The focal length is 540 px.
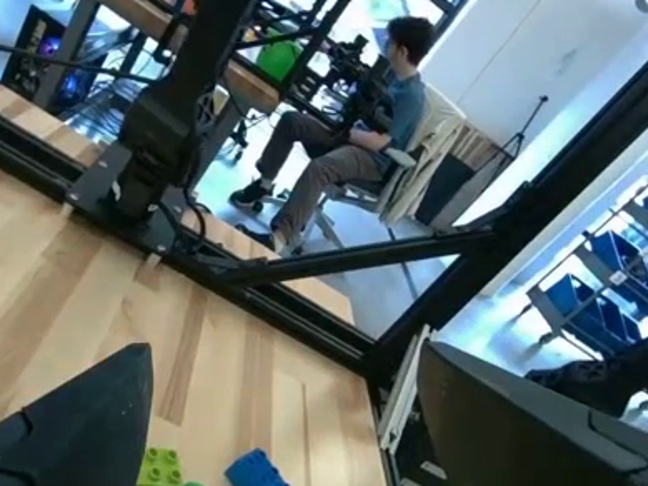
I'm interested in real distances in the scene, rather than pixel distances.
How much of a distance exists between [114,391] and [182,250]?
54.5cm

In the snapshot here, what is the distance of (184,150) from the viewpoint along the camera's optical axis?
0.539 m

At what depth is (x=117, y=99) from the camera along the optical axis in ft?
8.129

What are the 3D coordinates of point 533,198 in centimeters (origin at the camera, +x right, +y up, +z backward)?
(21.2, 4.5, -59.1)

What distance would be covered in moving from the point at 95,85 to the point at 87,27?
2.957 feet

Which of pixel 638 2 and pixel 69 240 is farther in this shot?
pixel 638 2

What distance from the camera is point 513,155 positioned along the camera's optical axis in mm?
4692

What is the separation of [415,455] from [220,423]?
1.209 feet

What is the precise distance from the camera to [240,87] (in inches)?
71.88

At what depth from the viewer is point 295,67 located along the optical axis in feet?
6.398

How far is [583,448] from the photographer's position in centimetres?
6.7

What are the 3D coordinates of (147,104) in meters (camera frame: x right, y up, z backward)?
(-0.173, 0.136, -0.513)

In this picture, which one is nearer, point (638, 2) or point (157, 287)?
point (157, 287)

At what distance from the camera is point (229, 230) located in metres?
0.767

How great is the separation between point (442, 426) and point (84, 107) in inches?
98.82

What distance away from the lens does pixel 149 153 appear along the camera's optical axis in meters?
0.544

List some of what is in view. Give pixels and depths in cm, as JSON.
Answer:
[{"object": "table", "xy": [25, 278], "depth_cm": 43.8}]

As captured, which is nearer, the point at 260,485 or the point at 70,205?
the point at 260,485
